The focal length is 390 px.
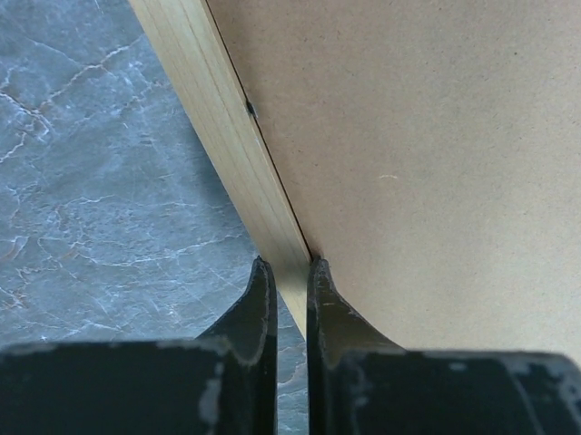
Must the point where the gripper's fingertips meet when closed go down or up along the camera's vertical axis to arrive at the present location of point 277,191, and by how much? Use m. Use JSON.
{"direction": "up", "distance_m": 0.027}

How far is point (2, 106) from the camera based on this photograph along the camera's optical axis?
11.5cm

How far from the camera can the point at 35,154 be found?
12.5cm

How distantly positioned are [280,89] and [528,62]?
0.070 metres

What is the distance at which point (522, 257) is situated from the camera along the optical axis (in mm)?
157

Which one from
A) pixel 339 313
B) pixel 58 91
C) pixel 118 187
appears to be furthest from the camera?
pixel 118 187

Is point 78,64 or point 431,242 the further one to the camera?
point 431,242

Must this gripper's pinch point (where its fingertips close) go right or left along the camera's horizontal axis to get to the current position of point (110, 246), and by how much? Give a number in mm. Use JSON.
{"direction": "left", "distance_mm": 70}

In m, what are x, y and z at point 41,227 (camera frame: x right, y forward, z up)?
(-0.090, 0.143, -0.003)

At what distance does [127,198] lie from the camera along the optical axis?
138 millimetres

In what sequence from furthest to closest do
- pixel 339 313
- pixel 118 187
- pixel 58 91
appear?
pixel 118 187
pixel 58 91
pixel 339 313

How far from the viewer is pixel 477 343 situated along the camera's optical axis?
19.3 centimetres

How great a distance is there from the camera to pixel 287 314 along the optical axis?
0.302 feet

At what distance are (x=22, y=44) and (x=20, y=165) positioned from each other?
4.0 cm

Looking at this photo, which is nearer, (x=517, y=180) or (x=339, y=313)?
(x=339, y=313)

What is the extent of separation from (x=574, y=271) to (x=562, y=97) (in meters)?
0.086

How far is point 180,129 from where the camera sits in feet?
0.403

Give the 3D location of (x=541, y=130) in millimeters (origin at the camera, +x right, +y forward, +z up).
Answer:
(80, 122, 27)

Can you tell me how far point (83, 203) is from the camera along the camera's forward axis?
0.138 meters

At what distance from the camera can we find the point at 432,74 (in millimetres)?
109

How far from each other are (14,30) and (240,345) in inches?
3.94

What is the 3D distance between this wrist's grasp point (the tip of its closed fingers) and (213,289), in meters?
0.042

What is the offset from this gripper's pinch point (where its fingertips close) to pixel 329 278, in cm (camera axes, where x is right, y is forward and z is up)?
(1.0, -2.8, 0.0)

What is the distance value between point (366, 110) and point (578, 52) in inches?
2.39

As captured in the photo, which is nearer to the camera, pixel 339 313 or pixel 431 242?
pixel 339 313

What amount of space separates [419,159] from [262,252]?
0.061 metres

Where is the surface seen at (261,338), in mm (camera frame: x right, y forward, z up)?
(-6, 78, -24)
